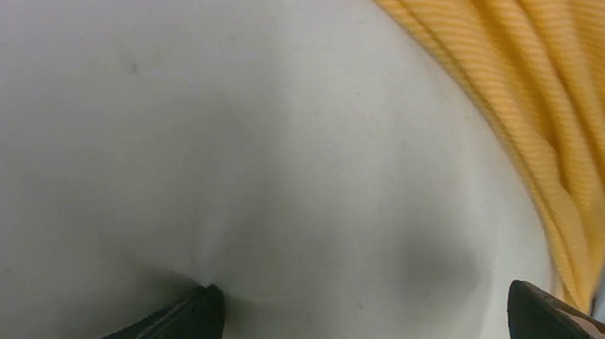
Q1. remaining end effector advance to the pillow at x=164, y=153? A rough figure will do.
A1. It's 2 cm.

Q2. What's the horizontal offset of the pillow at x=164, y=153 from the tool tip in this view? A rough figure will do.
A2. Approximately 5 cm left.

